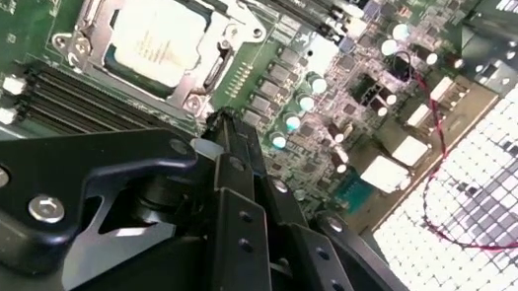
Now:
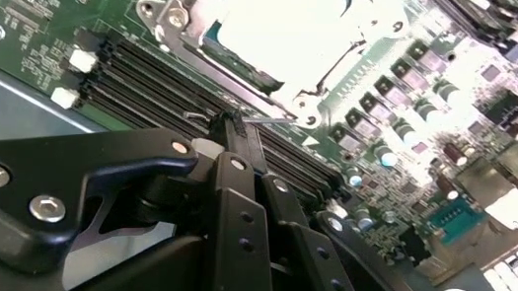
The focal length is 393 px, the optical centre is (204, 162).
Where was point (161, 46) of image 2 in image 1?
[75, 69]
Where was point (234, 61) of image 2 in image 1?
[135, 74]
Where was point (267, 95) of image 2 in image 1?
[165, 99]
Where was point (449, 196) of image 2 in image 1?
[339, 170]
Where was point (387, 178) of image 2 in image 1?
[288, 160]
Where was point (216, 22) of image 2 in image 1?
[111, 45]
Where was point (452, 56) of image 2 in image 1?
[310, 52]
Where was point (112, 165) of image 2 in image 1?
on the gripper
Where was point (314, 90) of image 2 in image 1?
[202, 90]
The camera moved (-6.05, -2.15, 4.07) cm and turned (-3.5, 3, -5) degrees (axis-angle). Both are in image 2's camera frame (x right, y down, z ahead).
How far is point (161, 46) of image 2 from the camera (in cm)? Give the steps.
Match in image 1: (75, 69)
Lens distortion: small
Corrected for the turn = (75, 69) rotated by (3.5, -3, 5) degrees = (59, 29)
Disparity in x = 59 - 161 = -102 px
Pixels from centre = 59 - 204 = -145 px
Depth = (focal length * move right - pixels from centre * move ahead) / disparity = (393 * (-6.05) - (-145) * 4.07) / (-102) = (-2377.65 - (-590.15)) / (-102) = -1787.5 / (-102) = 17.5 cm
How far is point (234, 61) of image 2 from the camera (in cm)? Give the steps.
Match in image 1: (135, 74)
Lens distortion: small
Corrected for the turn = (135, 74) rotated by (3.5, -3, 5) degrees = (122, 41)
Disparity in x = 122 - 234 = -112 px
Pixels from centre = 122 - 204 = -82 px
Depth = (focal length * move right - pixels from centre * move ahead) / disparity = (393 * (-6.05) - (-82) * 4.07) / (-112) = (-2377.65 - (-333.74)) / (-112) = -2043.91 / (-112) = 18.2 cm
